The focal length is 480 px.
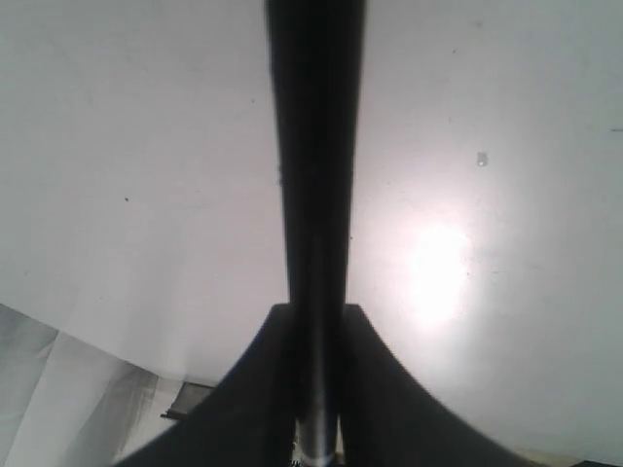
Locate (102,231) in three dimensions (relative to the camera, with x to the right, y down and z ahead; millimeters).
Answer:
(-120, 11, 278)

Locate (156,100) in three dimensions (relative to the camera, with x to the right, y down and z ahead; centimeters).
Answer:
(-5.2, -3.7, 16.1)

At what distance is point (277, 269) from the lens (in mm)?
271

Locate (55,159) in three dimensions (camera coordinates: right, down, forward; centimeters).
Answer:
(-11.3, -2.3, 21.4)

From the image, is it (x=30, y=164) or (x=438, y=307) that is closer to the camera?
(x=30, y=164)

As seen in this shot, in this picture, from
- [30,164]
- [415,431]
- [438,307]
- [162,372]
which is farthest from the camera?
[162,372]

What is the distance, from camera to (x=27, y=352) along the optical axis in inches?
27.39

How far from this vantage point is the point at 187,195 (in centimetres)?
21.6

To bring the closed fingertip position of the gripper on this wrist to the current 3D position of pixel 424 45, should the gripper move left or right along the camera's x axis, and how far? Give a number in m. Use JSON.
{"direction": "right", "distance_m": 0.026}

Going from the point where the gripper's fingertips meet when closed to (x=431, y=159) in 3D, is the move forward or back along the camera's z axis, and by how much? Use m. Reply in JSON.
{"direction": "forward", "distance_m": 0.036}

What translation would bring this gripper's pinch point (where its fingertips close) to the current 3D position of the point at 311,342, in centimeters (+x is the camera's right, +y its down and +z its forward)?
(-0.1, -0.4, -1.7)

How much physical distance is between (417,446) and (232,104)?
118 millimetres

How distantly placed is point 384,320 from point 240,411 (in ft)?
0.801

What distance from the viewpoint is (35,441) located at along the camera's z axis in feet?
2.364

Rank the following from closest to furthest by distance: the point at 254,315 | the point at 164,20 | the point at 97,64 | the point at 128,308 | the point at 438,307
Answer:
the point at 164,20, the point at 97,64, the point at 438,307, the point at 254,315, the point at 128,308

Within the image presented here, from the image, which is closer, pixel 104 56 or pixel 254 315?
pixel 104 56

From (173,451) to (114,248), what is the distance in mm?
262

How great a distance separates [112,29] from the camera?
0.451 feet

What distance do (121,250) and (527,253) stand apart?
23.3 centimetres

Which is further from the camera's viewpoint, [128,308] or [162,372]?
[162,372]

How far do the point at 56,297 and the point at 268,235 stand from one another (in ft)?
1.070

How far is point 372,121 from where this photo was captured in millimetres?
147

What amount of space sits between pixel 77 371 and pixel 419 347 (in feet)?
2.179

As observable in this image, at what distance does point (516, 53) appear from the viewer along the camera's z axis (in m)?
0.115

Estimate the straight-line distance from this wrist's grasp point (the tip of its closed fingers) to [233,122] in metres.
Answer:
0.080

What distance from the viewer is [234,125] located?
6.41 inches

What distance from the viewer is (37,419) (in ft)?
2.368
